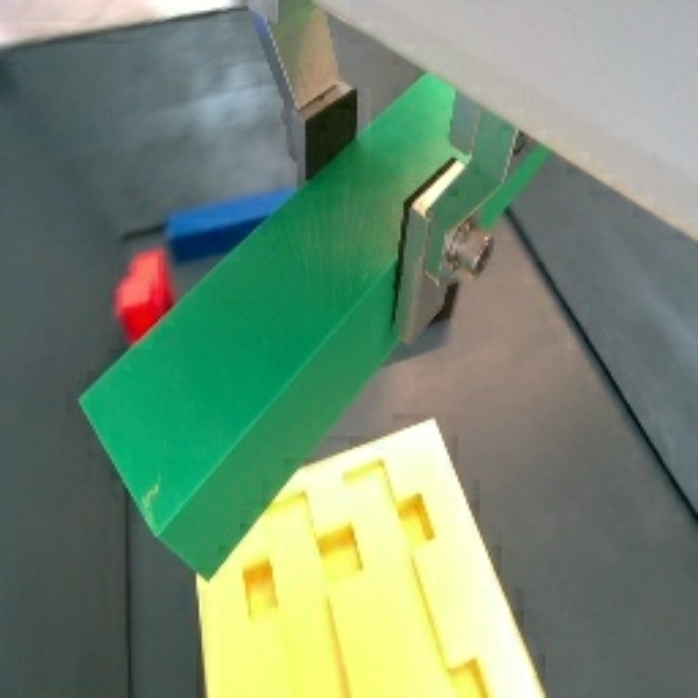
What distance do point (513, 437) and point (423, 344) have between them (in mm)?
128

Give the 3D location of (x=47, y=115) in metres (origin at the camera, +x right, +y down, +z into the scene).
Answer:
(-0.383, -0.232, 0.552)

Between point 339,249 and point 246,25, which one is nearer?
point 339,249

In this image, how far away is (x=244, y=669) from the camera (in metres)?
0.310

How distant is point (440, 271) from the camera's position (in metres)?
0.123

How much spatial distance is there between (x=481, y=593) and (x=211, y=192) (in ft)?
1.685

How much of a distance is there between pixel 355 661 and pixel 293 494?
112 mm

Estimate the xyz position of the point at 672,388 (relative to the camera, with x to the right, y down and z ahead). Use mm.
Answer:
(366, 30, 467)

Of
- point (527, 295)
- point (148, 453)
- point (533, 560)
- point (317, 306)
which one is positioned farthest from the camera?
point (527, 295)

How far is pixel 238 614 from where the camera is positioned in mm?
327

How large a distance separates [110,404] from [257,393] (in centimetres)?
3.9

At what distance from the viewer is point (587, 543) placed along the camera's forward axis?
16.04 inches

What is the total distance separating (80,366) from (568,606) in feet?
1.680

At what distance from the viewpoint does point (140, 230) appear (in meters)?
0.598

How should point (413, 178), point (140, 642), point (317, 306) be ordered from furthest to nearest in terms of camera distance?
point (140, 642) → point (413, 178) → point (317, 306)

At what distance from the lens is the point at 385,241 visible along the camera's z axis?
14.0cm

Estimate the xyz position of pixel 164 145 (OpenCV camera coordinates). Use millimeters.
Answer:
(-245, -215, 590)

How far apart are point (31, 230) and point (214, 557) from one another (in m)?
0.492

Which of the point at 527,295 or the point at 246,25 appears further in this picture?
the point at 246,25

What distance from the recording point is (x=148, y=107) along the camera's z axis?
58.0 centimetres

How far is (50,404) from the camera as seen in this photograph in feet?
1.320

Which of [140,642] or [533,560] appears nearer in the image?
[140,642]

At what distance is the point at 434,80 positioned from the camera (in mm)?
176
